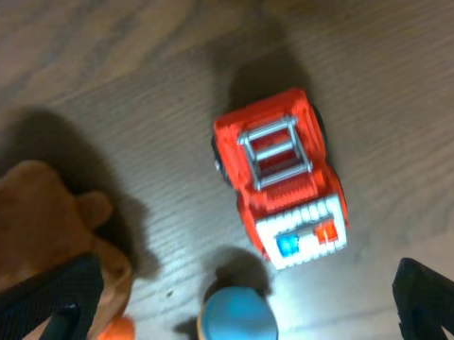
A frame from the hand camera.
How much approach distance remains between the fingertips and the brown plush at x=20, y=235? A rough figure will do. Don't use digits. five centimetres
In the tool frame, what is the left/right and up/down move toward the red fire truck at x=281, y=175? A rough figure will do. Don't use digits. right: two centimetres, up: one centimetre
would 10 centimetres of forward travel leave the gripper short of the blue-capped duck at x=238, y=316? no
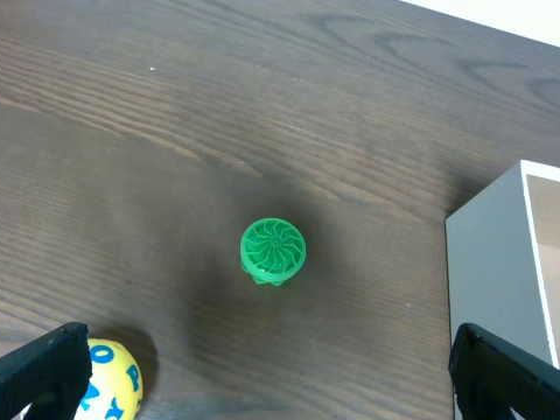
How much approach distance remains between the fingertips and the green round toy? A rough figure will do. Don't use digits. eighteen centimetres
